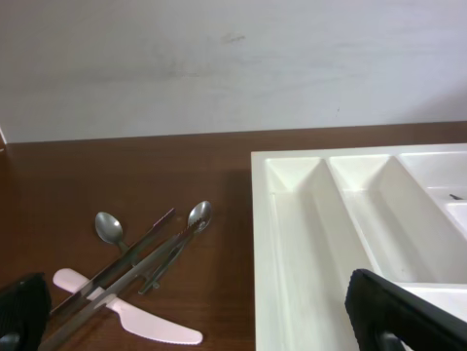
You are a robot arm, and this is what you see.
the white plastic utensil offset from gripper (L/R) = left 5.0 cm
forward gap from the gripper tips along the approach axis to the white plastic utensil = 11.8 cm
